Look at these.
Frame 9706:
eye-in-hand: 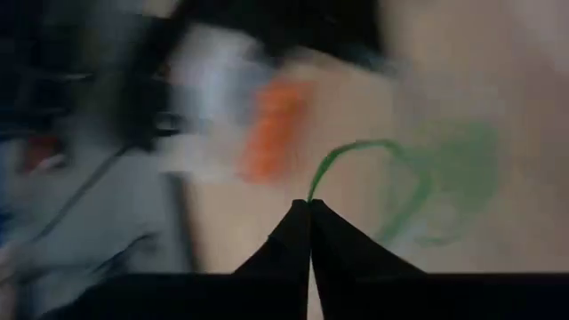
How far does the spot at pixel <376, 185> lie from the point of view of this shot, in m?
0.284 metres.

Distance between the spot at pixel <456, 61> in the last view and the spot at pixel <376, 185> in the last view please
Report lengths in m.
0.130 metres.

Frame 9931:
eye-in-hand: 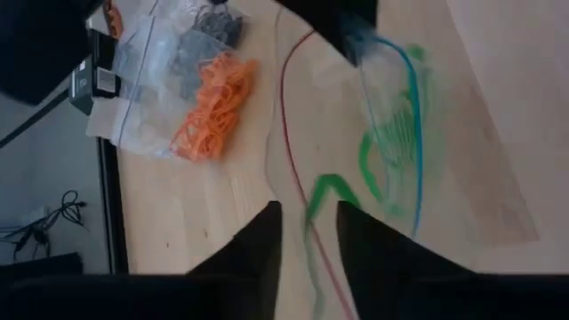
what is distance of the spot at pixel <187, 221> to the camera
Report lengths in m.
0.366 metres.

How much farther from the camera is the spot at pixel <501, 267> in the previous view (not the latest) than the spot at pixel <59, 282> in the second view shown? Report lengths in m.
0.184 metres.

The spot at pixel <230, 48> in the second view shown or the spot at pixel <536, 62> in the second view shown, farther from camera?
The spot at pixel <230, 48> in the second view shown.

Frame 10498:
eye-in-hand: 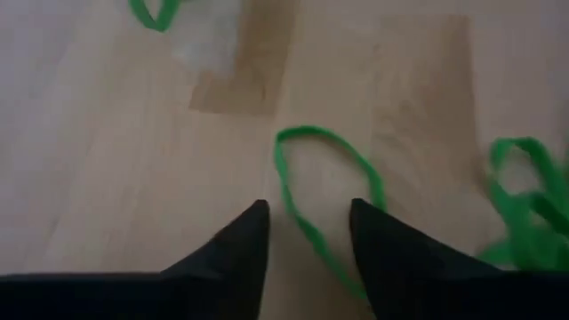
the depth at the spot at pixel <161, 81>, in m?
0.146 metres.

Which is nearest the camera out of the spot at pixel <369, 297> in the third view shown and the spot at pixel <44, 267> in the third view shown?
The spot at pixel <369, 297> in the third view shown.

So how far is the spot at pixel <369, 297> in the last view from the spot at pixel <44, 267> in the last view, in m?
0.126 metres.

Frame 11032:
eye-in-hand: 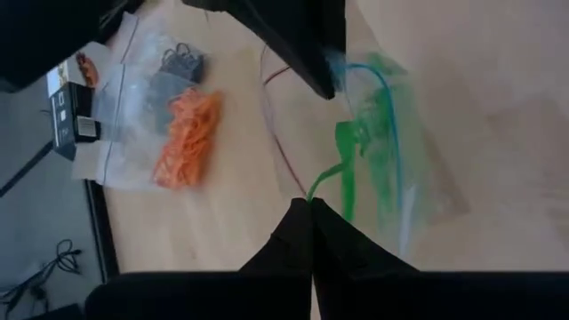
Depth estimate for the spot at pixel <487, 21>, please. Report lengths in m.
0.241 metres.

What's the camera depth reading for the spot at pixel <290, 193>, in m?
0.315 metres.

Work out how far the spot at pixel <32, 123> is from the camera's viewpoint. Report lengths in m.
2.226 metres.

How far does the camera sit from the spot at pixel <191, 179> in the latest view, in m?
0.359 metres.

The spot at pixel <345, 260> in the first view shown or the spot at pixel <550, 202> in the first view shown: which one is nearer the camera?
The spot at pixel <345, 260> in the first view shown.

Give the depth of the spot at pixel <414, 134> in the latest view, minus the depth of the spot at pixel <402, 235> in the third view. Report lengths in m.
0.185 metres.

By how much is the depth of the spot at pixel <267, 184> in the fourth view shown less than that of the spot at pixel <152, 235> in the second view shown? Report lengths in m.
0.066 metres.

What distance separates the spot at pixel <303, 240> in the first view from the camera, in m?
0.073 metres.

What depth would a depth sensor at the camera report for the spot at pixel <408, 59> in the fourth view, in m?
0.269 metres.

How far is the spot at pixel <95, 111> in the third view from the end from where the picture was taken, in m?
0.373 metres.

